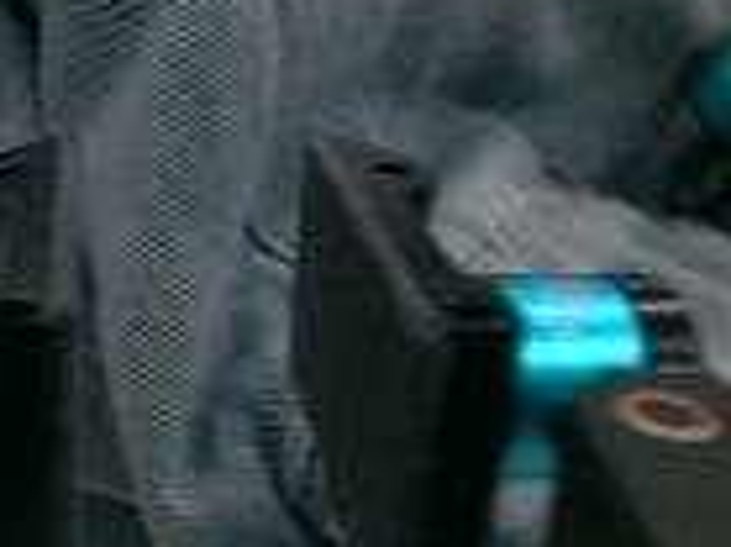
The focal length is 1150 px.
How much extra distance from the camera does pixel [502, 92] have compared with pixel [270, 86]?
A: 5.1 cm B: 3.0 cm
A
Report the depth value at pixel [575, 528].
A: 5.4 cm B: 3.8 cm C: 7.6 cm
C
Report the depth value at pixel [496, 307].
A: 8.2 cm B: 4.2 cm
A
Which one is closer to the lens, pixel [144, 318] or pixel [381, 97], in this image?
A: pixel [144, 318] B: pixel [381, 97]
A
